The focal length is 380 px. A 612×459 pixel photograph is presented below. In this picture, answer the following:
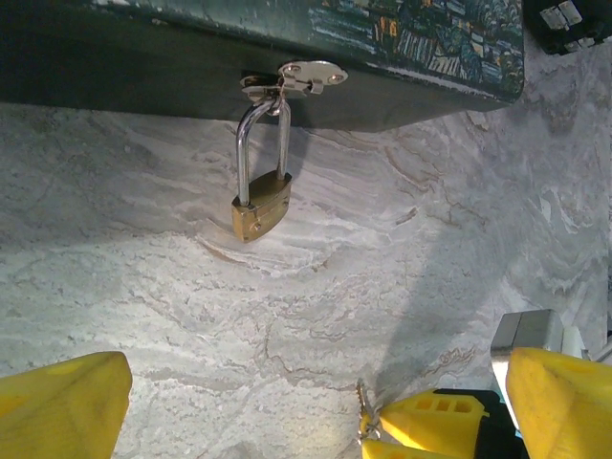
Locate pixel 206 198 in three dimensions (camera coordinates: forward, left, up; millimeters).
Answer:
(169, 47, 14)

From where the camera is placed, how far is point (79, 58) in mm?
93

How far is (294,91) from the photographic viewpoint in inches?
4.67

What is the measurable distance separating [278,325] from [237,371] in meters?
0.030

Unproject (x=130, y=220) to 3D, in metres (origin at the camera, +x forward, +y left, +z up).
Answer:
(0.150, 0.072, 0.004)

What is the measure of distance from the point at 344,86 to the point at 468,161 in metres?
0.210

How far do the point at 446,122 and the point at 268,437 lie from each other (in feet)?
0.797

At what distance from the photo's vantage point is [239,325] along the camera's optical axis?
181 mm

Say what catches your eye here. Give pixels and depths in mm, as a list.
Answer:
- tiny brass padlock (260, 211): 161 mm
- metal hasp (292, 76): 107 mm

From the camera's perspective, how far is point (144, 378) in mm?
154

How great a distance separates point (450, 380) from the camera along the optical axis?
0.294 meters

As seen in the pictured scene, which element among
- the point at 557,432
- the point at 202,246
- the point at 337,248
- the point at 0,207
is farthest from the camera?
the point at 337,248

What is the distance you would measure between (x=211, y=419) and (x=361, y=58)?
0.537 ft

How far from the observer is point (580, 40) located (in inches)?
13.69

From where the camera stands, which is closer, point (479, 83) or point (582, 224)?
point (479, 83)

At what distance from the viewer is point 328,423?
21.6 cm

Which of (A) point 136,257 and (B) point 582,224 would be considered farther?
(B) point 582,224

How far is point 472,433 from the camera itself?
0.201 m
